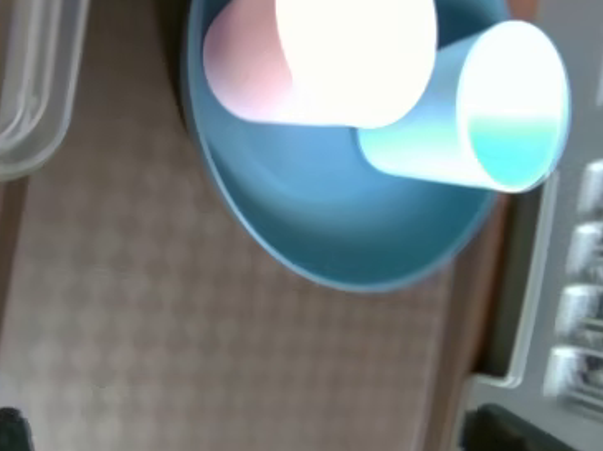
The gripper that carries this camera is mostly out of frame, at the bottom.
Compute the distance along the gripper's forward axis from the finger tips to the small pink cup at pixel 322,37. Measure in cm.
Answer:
Approx. 13.5 centimeters
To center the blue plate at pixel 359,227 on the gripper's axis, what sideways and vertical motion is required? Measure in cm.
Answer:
Right: 6.5 centimeters, down: 5.1 centimeters
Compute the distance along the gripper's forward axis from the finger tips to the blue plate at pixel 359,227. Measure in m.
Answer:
Approx. 0.205 meters
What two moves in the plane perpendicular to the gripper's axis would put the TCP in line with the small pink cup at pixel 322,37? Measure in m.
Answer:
Right: 0.029 meters, up: 0.055 meters
